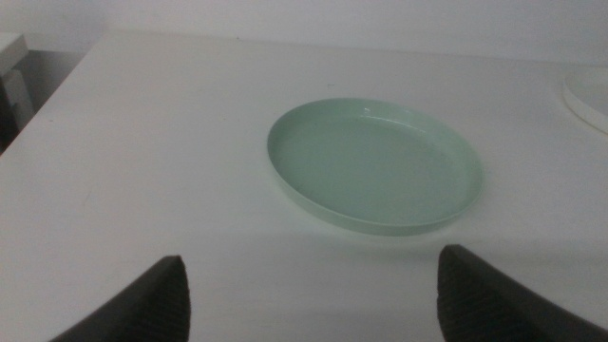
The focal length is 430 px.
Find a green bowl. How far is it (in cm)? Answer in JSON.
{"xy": [373, 163], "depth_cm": 38.2}
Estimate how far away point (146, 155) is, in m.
0.371
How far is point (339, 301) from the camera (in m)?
0.266
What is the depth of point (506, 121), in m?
0.477
